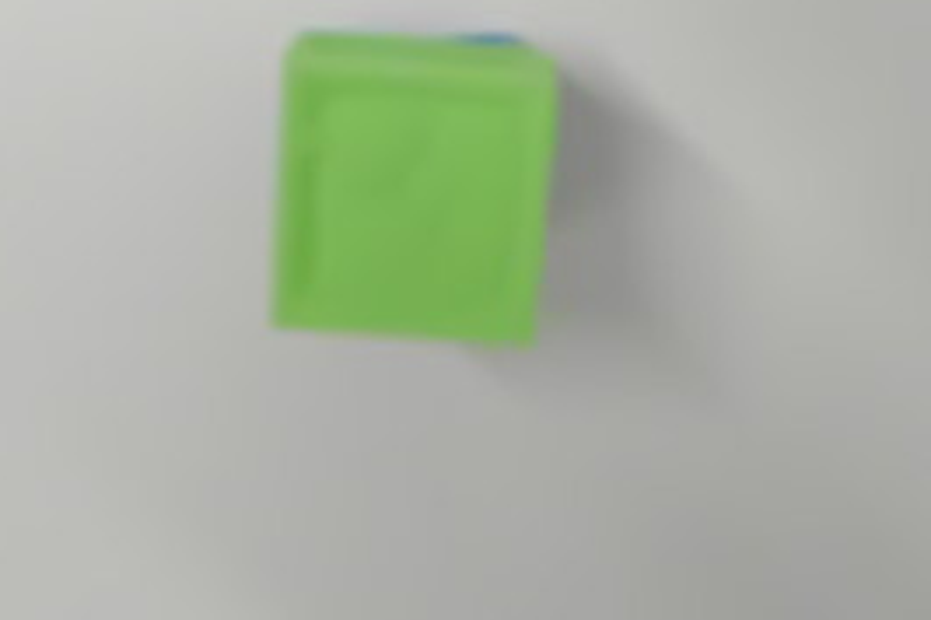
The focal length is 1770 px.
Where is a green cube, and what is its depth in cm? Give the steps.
Location: (414, 169)
Endpoints: (281, 179), (546, 195)
Span in the image = √((546 − 281)² + (195 − 179)²) = 265 px
Real span ≈ 5.3 cm
Depth = focal length × real span / span in the image = 1770 × 5.3 / 265 = 35.4 cm
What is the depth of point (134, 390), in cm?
47.1
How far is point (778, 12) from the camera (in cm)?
44.4
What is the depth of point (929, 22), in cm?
44.4
